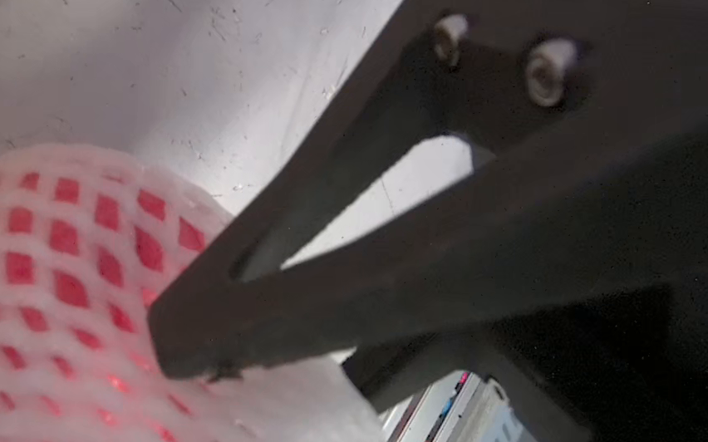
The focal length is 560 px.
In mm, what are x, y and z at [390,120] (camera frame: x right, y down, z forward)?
(5, -16, 103)

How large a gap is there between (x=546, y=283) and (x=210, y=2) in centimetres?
15.8

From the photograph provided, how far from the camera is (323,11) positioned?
235 mm

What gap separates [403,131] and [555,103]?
2.9cm

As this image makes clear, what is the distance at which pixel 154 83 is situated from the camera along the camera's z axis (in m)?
0.176

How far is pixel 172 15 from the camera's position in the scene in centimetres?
18.0

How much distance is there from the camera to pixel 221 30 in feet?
0.645

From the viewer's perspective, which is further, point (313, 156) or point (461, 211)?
point (313, 156)

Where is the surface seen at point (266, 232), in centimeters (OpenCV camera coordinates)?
(-1.4, 0.2, 9.0)

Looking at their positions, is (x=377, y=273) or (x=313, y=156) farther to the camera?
(x=313, y=156)

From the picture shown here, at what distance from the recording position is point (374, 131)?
101 millimetres

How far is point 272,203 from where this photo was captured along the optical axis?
0.307 ft

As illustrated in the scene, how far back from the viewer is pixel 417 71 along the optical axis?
0.336 feet

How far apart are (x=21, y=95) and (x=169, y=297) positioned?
95 mm

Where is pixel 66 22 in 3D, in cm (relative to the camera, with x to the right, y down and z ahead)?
(-8.2, -5.5, 15.2)

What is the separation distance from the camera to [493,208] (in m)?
0.071

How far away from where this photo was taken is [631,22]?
0.076m

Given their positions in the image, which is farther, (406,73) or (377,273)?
(406,73)

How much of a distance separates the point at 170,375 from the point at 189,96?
12.8 centimetres

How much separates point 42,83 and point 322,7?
4.79 inches
